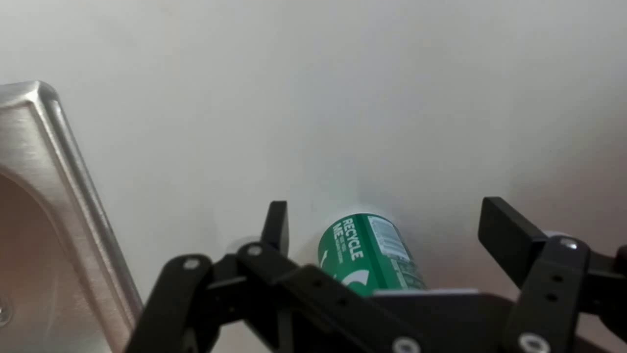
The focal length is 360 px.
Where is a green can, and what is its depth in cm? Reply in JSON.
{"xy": [364, 256], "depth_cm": 19.4}
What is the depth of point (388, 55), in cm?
19.6
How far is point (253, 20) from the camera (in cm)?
18.6
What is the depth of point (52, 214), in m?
0.224
